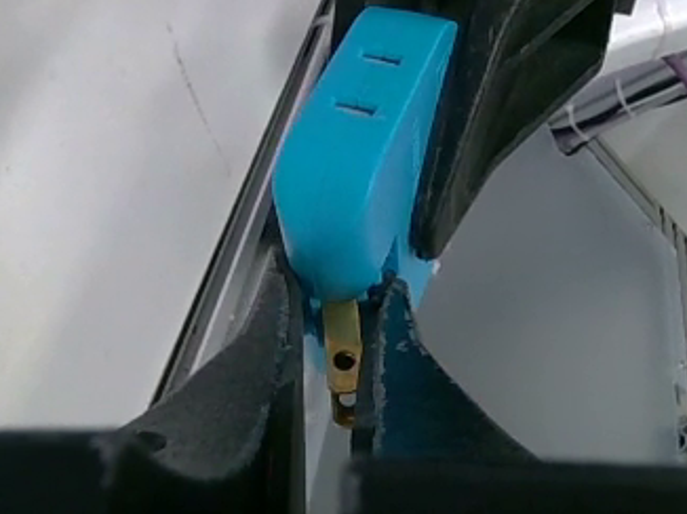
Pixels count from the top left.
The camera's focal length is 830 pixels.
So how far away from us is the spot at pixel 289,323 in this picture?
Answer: 117 millimeters
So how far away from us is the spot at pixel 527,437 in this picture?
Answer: 614 millimeters
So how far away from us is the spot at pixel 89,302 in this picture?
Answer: 388 millimeters
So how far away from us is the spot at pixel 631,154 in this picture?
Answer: 965 millimeters
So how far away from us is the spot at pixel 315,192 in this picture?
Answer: 126 millimeters
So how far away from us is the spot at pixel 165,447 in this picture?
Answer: 73 millimeters
